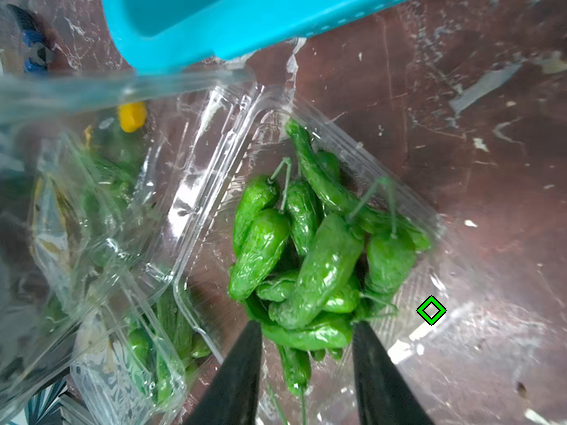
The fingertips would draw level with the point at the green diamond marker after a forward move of 5.2 cm.
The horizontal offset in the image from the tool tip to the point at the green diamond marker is 7.6 cm to the right.
